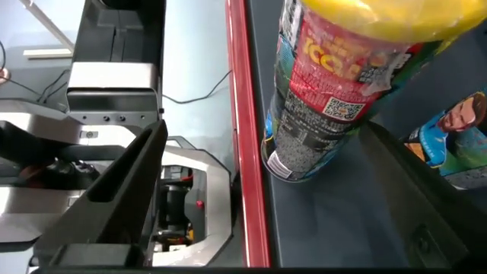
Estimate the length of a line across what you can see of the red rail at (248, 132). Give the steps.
True size ≈ 2.5 cm
Endpoints: (237, 134), (257, 132)
Apparent size = √((257 - 237)² + (134 - 132)²) = 20 px
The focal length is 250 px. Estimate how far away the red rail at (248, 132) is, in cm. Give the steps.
Depth = focal length × true size / apparent size = 250 × 2.5 / 20 = 31.2 cm
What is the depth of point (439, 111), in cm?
29.1
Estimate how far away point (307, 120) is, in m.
0.12
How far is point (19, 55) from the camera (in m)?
1.45
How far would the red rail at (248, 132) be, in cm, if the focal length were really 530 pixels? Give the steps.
Depth = focal length × true size / apparent size = 530 × 2.5 / 20 = 66.2 cm
